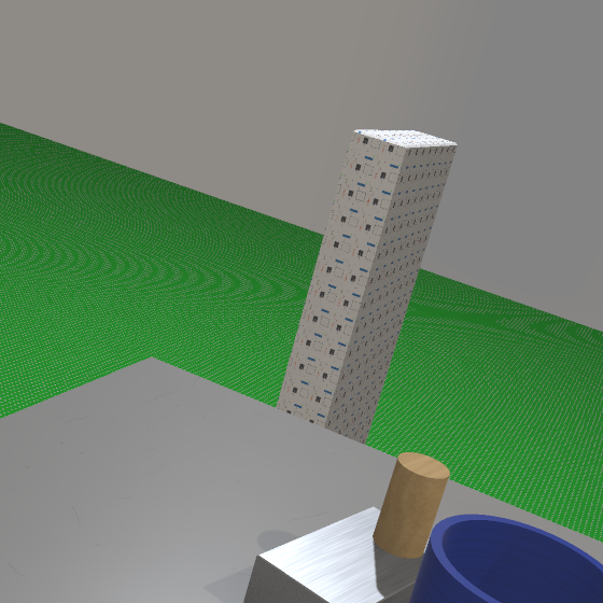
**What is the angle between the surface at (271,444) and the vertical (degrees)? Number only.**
90

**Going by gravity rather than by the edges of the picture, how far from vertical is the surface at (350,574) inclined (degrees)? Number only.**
90

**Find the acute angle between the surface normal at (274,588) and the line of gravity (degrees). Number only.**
90

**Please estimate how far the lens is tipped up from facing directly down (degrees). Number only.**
75

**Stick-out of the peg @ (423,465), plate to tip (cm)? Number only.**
4

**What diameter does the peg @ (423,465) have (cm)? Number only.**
2

